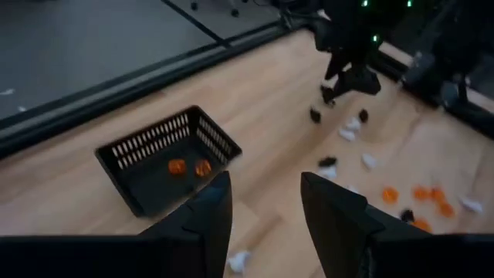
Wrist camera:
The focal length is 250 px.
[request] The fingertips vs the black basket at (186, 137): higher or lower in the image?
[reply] lower
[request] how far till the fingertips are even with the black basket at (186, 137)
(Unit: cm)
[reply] 28.6 centimetres
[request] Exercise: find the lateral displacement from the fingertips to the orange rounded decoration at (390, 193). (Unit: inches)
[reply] right by 8.8 inches
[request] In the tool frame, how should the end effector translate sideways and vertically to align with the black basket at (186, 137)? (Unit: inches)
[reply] left by 4.4 inches, down by 3.1 inches
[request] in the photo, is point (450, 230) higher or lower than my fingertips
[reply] lower
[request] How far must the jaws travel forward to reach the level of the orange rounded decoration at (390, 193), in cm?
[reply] 26.3 centimetres
